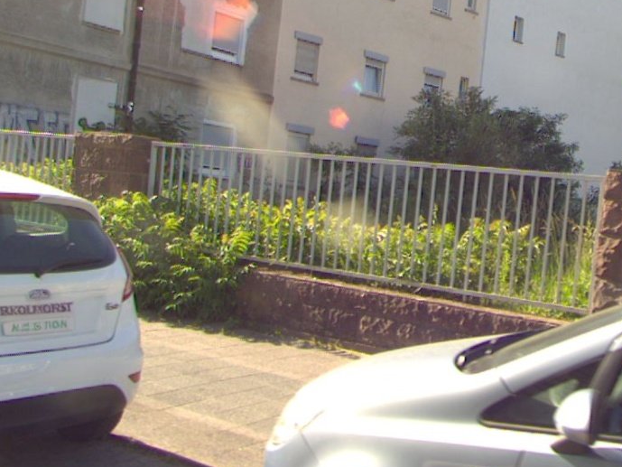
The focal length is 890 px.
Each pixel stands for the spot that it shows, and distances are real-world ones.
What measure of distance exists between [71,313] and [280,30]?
2725 centimetres

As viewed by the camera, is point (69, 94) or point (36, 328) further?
point (69, 94)

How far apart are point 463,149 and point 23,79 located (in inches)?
583

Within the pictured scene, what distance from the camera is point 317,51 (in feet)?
105

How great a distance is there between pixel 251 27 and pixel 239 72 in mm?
1548

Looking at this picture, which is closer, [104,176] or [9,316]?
[9,316]

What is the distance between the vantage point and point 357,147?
109ft

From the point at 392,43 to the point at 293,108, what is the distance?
513cm

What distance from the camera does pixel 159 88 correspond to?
2746cm

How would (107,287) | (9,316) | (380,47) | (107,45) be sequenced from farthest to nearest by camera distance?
(380,47) > (107,45) > (107,287) > (9,316)

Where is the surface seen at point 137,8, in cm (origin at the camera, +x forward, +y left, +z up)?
(2671, 482, 622)

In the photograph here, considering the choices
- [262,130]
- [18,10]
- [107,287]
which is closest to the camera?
[107,287]

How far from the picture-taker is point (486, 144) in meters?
13.6

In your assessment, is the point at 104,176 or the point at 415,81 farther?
the point at 415,81

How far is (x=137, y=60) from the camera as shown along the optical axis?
26.7 metres

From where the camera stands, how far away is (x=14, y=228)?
4382mm

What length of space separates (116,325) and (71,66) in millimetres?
21998

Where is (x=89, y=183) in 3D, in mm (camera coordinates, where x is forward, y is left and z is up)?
(10533, 2417, 534)

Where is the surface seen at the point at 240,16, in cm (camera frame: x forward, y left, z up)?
(2948, 214, 673)

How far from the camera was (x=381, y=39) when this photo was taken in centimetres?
3340

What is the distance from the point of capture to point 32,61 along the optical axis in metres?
24.6

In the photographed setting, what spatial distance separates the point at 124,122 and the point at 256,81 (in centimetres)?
575

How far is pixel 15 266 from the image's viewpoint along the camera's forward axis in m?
4.23
